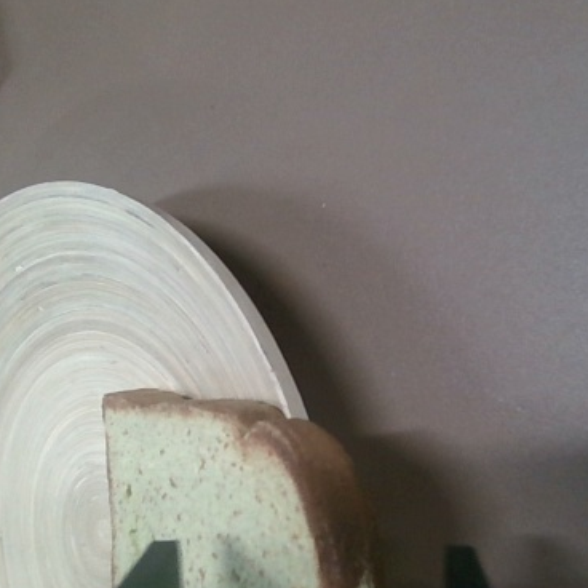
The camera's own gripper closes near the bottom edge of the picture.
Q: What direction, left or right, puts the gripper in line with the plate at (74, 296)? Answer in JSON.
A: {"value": "left"}
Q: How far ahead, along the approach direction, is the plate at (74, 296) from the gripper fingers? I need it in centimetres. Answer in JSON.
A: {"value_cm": 12}
